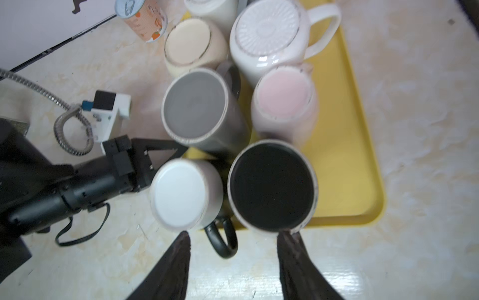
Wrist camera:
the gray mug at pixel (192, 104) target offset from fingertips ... Left: 0.038 metres, up: 0.044 metres, forward: 0.105 metres.
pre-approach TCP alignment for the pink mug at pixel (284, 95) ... Right: 0.049 metres, up: 0.054 metres.
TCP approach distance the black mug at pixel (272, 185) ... 0.054 metres.
